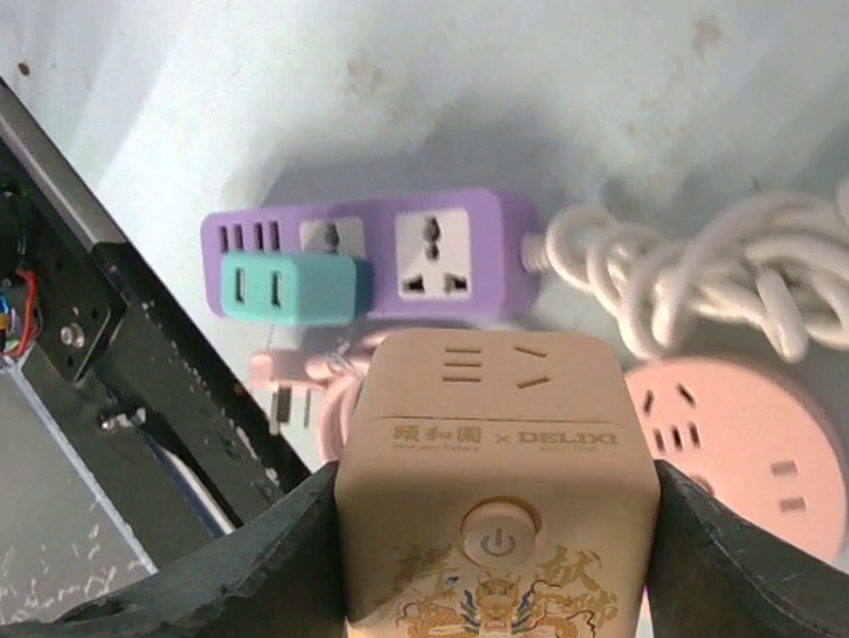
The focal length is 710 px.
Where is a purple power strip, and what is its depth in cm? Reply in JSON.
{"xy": [435, 240], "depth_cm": 27.9}
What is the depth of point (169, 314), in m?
0.399
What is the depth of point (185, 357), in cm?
39.3
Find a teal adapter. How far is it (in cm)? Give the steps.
Location: (293, 290)
Opposite edges: (222, 288), (370, 291)
Size in pixels = sqrt((370 - 222)^2 + (291 - 288)^2) = 148 px
Actual size: about 5.7 cm
Distance = focal length * actual size / size in pixels = 710 * 5.7 / 148 = 27.3 cm
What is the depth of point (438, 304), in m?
0.285
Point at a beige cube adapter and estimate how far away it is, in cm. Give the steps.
Location: (498, 490)
Opposite edges: (338, 506), (654, 515)
Size in pixels = sqrt((654 - 338)^2 + (515 - 506)^2) = 316 px
Actual size: about 5.3 cm
Distance = focal length * actual size / size in pixels = 710 * 5.3 / 316 = 11.9 cm
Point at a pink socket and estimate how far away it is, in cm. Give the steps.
Location: (735, 423)
Opposite edges: (643, 366), (848, 503)
Size in pixels = sqrt((848 - 643)^2 + (503 - 366)^2) = 247 px
Actual size: about 8.0 cm
Distance = focal length * actual size / size in pixels = 710 * 8.0 / 247 = 23.0 cm
